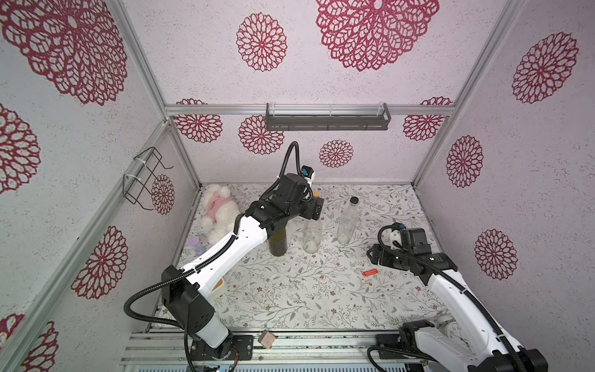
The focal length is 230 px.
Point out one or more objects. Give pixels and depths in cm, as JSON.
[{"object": "small wooden block", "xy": [267, 339], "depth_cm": 75.4}]
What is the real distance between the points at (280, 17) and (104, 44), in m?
0.527
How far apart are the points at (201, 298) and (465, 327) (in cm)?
52.4
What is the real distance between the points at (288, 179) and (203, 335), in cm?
42.6
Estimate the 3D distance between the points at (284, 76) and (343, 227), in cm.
63.2
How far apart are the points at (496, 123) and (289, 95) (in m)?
0.737
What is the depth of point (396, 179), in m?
1.272
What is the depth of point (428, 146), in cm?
111.1
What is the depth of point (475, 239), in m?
0.876
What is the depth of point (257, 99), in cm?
92.9
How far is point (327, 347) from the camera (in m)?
0.767
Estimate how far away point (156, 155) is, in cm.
85.7
